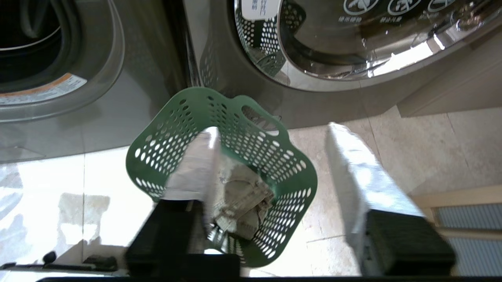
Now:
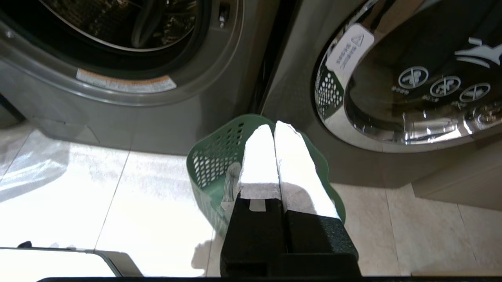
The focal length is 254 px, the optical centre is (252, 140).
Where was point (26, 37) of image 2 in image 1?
out of view
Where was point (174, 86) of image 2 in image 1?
[84, 81]
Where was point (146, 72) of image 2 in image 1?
[41, 74]
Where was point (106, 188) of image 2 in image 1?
[73, 199]
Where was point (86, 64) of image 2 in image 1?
out of view
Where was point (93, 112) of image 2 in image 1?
[14, 132]
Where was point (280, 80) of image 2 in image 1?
[200, 43]
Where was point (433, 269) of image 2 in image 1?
[426, 187]
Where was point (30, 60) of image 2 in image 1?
out of view
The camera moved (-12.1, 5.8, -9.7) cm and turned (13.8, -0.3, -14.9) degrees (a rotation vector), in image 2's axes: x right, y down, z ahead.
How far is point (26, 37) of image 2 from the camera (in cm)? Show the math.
Match in image 1: out of view, so can't triangulate
Depth by eye ~ 54.2 cm
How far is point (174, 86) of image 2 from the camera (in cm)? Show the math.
Match in image 1: (84, 81)
Lens distortion: small
With the camera's turn undone = (84, 81) rotated by (-13.8, 0.3, 14.9) degrees = (105, 104)
Shift in x = 105 - 174 = -69 px
Pixels from centre = 105 - 252 = -147 px
Depth = (focal length * move right - pixels from centre * move ahead) / shift = (254 * (-12.1) - (-147) * (-9.7)) / (-69) = (-3073.4 - 1425.9) / (-69) = -4499.3 / (-69) = 65.2 cm
